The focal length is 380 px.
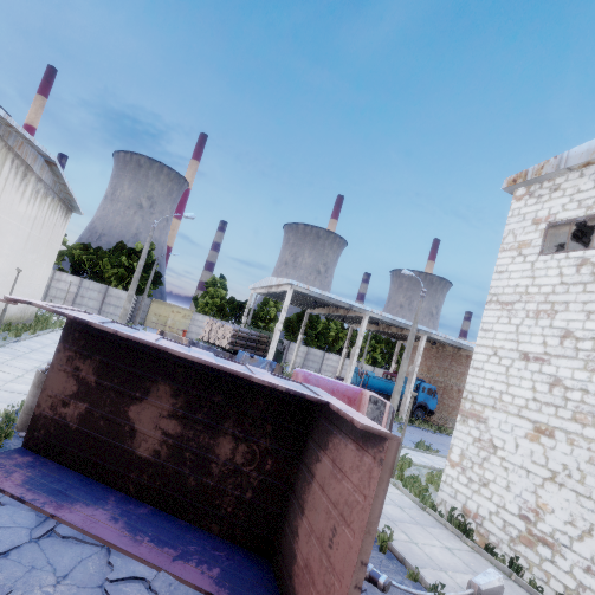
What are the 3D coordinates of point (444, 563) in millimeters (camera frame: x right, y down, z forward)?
(3307, 6080, 8775)

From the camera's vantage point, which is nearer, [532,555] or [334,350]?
[532,555]

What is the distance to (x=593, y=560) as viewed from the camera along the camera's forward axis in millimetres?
8282

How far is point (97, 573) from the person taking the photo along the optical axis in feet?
16.5

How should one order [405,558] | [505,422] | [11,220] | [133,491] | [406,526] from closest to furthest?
1. [133,491]
2. [405,558]
3. [406,526]
4. [505,422]
5. [11,220]

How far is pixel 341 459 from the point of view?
17.1 ft

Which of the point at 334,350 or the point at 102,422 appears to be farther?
the point at 334,350

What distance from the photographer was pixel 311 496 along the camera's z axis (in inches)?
225

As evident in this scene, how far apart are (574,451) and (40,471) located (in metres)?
11.6

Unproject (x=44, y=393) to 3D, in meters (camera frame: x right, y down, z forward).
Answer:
(-5.29, 2.01, 7.57)

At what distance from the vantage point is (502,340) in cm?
1203

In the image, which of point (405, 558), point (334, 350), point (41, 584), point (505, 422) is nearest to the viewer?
point (41, 584)

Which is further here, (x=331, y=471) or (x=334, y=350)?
(x=334, y=350)

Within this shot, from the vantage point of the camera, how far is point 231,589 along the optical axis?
5.40 meters

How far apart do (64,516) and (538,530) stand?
1035 centimetres

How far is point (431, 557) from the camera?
885cm

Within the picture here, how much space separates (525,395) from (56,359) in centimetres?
1183

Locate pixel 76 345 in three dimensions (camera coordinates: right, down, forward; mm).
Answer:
(-4636, 1024, 7632)

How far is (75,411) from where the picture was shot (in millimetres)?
7403

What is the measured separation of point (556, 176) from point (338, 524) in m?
12.4

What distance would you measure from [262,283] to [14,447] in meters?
29.6

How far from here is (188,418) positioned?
277 inches

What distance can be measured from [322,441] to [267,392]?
143 centimetres
